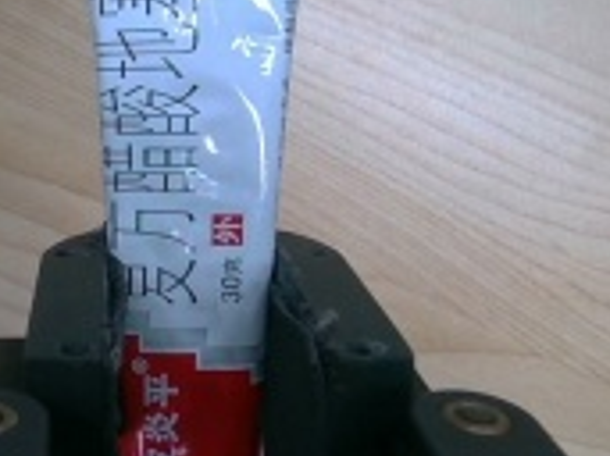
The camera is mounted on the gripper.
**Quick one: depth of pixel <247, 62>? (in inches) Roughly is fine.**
It's about 3 in away.

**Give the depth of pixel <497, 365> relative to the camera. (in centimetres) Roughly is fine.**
Somewhere near 24 cm.

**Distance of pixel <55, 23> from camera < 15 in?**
yep

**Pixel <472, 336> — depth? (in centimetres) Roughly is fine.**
Pixel <472, 336> sits about 24 cm away.

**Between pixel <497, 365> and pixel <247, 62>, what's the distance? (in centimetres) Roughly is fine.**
That's roughly 18 cm.

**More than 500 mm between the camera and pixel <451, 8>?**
nope

